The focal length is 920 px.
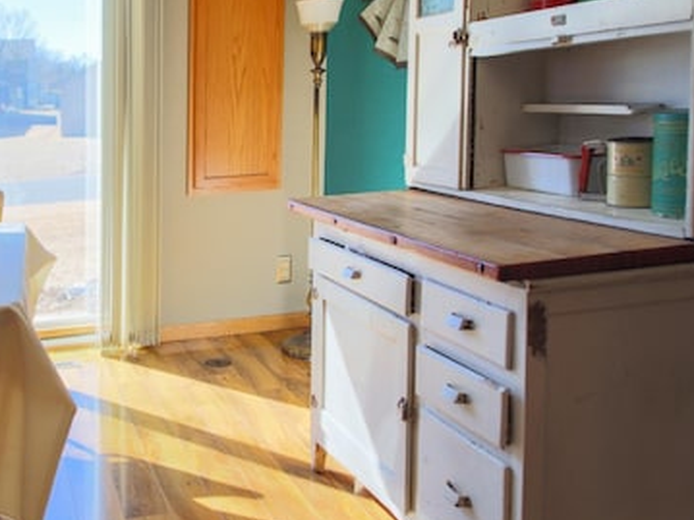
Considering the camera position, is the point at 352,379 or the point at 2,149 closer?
the point at 352,379

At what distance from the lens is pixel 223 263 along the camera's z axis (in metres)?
4.45

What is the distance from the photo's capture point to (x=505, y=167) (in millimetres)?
2715

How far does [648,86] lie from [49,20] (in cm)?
279

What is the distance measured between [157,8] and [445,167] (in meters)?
1.91

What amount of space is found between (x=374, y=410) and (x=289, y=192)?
2207 millimetres

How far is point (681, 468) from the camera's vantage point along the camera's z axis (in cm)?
201

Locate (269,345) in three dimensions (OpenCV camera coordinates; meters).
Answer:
(-0.37, 0.41, 4.38)

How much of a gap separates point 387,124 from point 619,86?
159 cm

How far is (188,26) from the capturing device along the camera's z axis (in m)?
4.17

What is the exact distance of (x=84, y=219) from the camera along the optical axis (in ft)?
13.9

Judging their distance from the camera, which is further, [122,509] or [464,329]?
[122,509]

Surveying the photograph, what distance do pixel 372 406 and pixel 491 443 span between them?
57 cm

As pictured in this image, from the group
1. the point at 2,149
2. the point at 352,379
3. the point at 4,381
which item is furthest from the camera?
the point at 2,149

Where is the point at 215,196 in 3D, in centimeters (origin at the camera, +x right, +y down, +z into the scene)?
(-63, -31, 438)

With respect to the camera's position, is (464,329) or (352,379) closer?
(464,329)

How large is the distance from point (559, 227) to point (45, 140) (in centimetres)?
275

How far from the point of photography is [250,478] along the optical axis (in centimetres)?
293

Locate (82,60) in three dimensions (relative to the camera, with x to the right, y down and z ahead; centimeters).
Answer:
(-123, -93, 412)

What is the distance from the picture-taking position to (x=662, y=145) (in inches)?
80.6

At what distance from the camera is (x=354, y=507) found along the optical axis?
2.75 metres

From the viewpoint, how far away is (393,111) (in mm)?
3888

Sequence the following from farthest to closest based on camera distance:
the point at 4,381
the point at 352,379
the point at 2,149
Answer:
the point at 2,149 > the point at 352,379 > the point at 4,381
